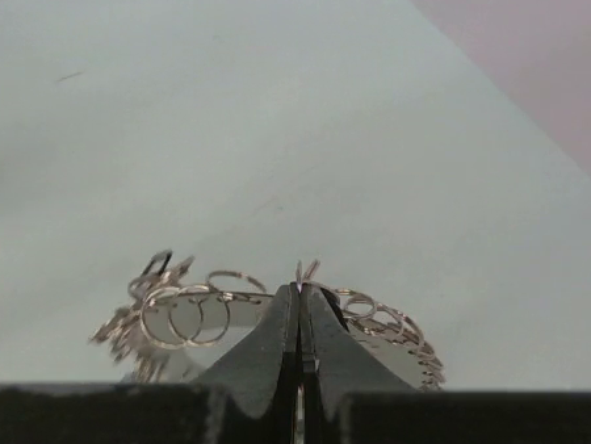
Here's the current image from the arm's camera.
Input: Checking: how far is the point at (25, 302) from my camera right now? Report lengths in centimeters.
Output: ~35.5 cm
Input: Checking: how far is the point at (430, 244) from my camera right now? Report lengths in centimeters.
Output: ~45.1 cm
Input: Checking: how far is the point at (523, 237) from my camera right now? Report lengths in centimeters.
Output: ~47.7 cm
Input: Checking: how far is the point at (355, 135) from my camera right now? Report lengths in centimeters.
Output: ~49.7 cm
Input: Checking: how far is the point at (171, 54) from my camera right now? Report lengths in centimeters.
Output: ~49.8 cm
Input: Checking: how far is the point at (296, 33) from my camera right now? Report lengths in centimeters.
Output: ~55.0 cm
